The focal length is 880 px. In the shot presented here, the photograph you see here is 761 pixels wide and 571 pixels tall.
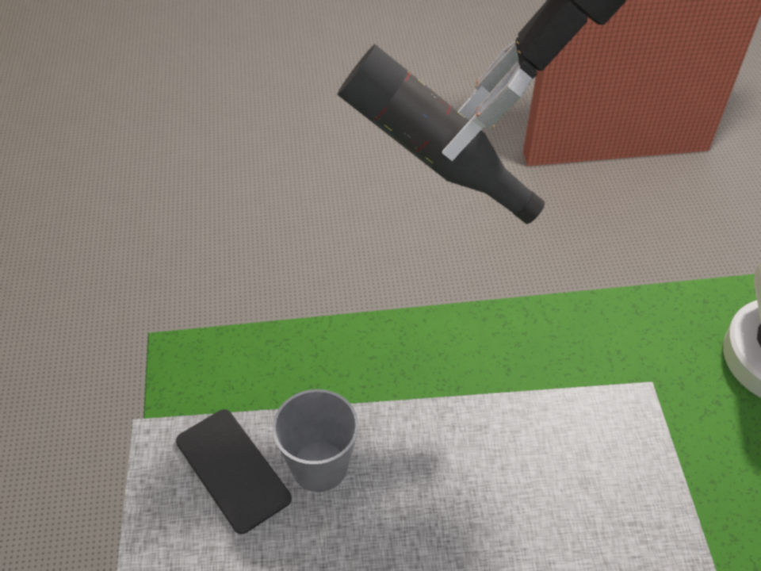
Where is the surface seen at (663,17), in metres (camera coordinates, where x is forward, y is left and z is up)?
(2.000, -0.643, 0.607)

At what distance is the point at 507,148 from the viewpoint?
7.719ft

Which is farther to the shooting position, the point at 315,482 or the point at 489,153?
the point at 315,482

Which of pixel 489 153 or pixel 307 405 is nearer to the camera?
pixel 489 153

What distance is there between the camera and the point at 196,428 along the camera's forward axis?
38.60 inches

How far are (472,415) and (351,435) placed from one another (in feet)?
0.524

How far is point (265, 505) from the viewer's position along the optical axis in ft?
3.024

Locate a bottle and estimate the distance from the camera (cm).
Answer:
(432, 131), 83.7 cm

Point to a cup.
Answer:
[316, 438]

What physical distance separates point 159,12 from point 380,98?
84.99 inches

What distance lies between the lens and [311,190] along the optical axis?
2247 millimetres

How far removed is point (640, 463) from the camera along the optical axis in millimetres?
964

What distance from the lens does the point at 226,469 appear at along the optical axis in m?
0.948

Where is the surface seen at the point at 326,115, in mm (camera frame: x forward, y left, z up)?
(2438, 150, 470)

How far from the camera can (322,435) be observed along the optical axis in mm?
967

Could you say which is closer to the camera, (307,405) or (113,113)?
(307,405)

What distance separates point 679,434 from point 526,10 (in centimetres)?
206.0

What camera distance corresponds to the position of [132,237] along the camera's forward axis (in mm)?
2141

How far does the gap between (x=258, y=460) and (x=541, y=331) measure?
37.6 cm
